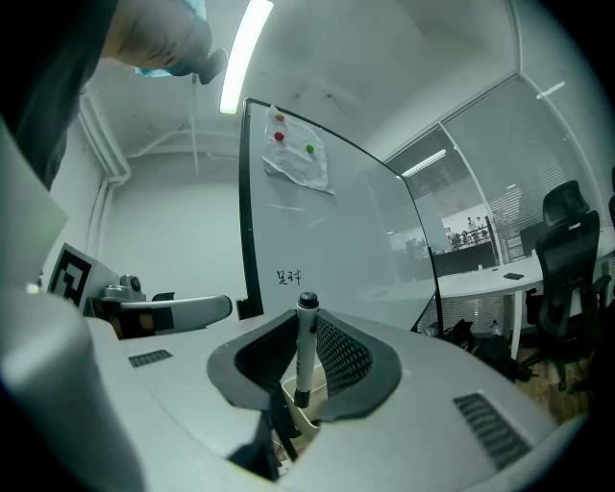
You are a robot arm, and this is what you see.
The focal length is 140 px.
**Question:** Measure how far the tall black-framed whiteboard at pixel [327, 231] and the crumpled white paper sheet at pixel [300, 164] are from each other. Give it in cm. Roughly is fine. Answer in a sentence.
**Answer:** Measured in 3D, the distance from the tall black-framed whiteboard at pixel [327, 231] to the crumpled white paper sheet at pixel [300, 164] is 19 cm.

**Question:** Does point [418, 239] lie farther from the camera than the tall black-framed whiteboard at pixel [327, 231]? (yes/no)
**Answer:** yes

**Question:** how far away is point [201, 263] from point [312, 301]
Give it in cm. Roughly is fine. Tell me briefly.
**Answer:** The 3D distance between point [312, 301] and point [201, 263] comes to 227 cm.

